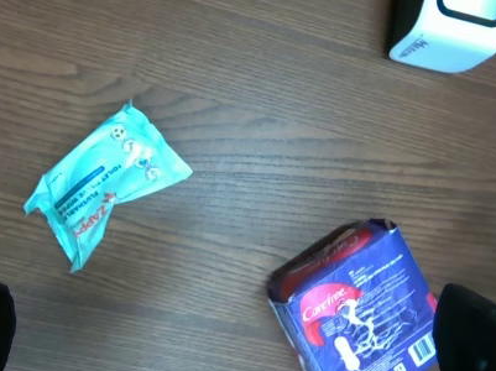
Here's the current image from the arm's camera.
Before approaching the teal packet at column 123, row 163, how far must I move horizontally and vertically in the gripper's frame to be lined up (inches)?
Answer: 3.0 in to the left; 2.8 in down
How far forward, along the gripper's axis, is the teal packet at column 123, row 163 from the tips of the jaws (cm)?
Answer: 22.4 cm
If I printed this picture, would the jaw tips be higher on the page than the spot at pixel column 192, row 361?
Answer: yes
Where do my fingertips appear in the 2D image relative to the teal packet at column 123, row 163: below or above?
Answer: below
